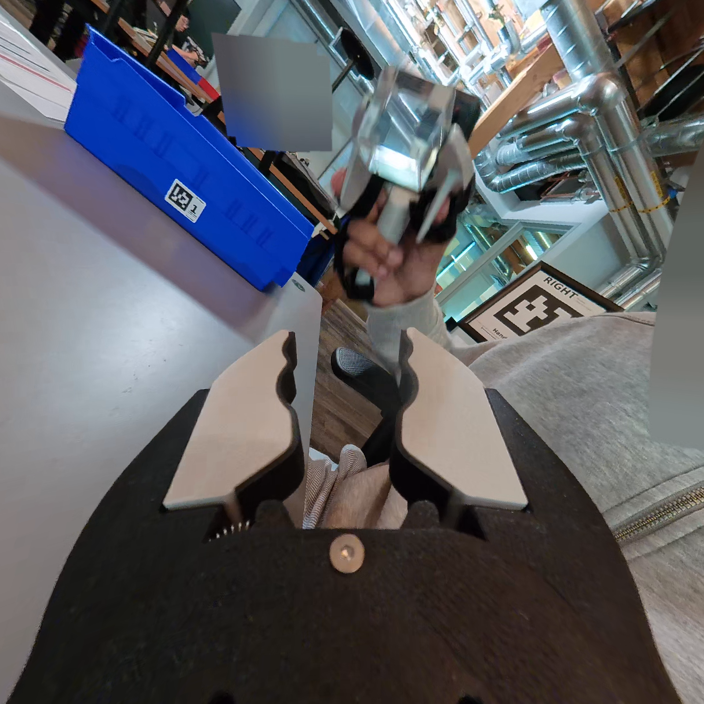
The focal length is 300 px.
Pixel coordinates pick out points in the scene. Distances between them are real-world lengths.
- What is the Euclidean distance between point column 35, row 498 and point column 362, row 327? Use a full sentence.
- The segment joining point column 35, row 498 and point column 362, row 327 has a length of 14.2 ft.
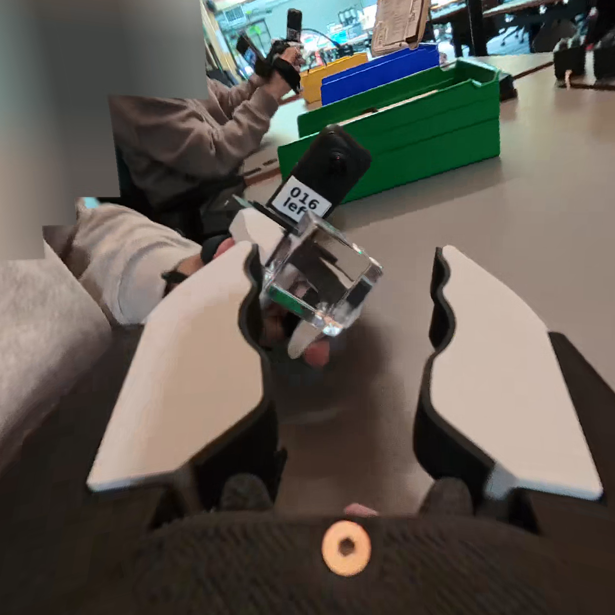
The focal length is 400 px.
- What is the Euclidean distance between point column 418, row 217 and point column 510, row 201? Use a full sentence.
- The segment joining point column 418, row 217 and point column 510, row 201 has a length of 0.3 ft.
